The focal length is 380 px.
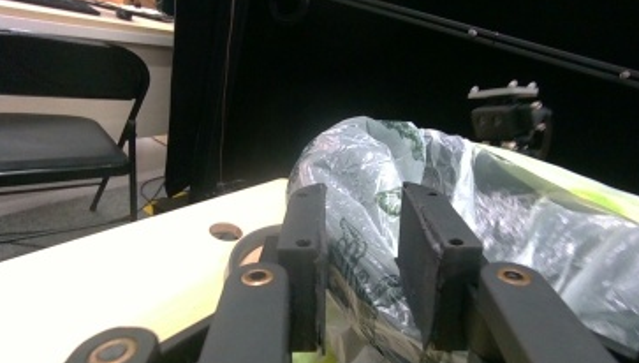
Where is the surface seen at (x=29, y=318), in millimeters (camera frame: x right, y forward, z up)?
(-273, 357, -128)

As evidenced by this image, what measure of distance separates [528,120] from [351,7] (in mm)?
1105

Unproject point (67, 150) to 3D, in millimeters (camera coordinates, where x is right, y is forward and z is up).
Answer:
(-733, 1119, 89)

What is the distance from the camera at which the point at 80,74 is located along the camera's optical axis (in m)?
0.965

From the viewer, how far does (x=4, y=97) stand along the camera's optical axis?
1.234 meters

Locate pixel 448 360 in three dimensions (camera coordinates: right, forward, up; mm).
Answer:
(28, 81, -39)

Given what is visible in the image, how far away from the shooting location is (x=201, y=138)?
1550 mm

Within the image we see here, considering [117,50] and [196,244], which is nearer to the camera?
[196,244]

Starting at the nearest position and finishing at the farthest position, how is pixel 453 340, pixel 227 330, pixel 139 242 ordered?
pixel 227 330
pixel 453 340
pixel 139 242

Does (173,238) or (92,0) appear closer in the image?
(173,238)

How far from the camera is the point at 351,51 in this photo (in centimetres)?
131.4

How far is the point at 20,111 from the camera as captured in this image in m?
1.282

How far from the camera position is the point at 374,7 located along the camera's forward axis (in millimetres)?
1220

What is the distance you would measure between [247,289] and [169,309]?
1.290 ft

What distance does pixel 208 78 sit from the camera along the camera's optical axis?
1.449 metres

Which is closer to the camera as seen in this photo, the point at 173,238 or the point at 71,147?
the point at 173,238

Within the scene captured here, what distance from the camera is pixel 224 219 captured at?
1.960 ft

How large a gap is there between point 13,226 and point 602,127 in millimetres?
1890

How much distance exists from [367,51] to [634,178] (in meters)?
0.854

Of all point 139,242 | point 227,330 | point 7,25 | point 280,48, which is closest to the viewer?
point 227,330

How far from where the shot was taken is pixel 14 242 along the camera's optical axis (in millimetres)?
1277

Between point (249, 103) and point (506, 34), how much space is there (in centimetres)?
97.0

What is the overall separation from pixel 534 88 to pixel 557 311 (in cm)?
32.4
